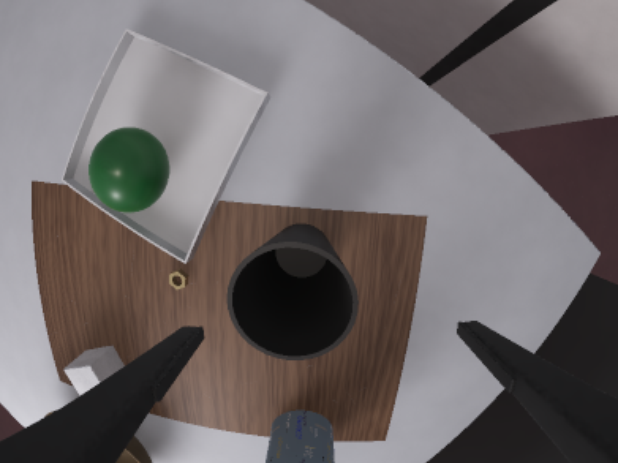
### Roughly how far is the cup at <293, 296> from the tray at <185, 127> in the actual scene? Answer in centimetres.
16.9 cm

### Order the nut at <174, 282> and the cup at <293, 296> by distance to the camera: which is closest?
The cup

### in the picture how much farther away pixel <169, 400> is than the cube at <94, 367>
Answer in centimetres.
5.4 cm

### Which sits in front relative to the camera, the tray at <185, 127> or the ball at <128, 169>?
The ball

### From this vantage point, how far off is pixel <478, 114>? Answer in centimetres.
74.2 cm

### So how far away from us is pixel <286, 444> in this picture? Answer in centimetres.
27.1 cm

### Is pixel <533, 231> less than 70 cm away from where the picture was taken? Yes or no?
Yes

### Give me the depth of pixel <489, 57>. Answer in centimetres.
48.8 cm

